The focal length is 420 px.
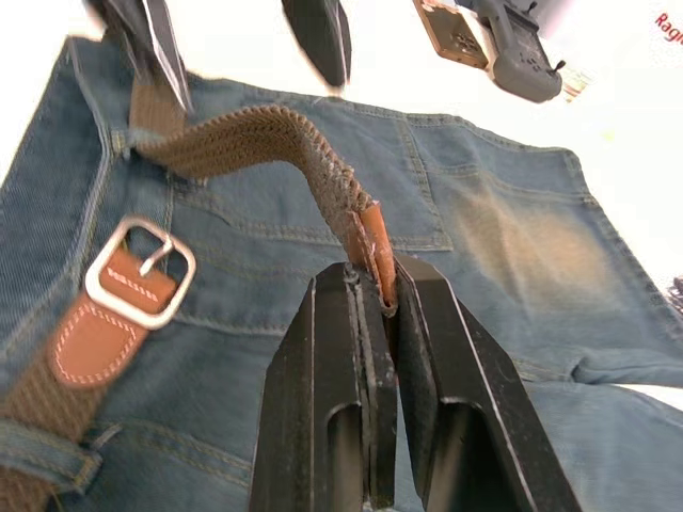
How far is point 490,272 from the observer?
0.315 metres

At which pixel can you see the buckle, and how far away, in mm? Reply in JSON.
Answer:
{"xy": [139, 273], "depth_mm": 187}

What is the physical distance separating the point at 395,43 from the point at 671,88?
0.334 metres

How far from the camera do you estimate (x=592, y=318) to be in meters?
0.333

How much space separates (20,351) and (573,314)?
0.352 m

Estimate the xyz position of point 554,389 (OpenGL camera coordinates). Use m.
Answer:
(0.138, -0.090, -0.266)

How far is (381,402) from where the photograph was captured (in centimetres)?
6.0

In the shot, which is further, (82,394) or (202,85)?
(202,85)

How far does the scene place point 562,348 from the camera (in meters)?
0.293

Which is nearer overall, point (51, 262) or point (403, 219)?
point (51, 262)

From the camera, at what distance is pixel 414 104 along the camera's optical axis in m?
0.438

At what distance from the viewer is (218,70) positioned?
345mm

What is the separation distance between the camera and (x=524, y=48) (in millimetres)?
566

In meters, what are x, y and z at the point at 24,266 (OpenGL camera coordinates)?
(-0.141, -0.007, -0.183)

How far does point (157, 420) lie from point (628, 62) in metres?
0.629

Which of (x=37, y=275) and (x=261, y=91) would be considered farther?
(x=261, y=91)

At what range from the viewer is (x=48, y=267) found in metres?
0.187

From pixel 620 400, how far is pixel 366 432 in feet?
0.975
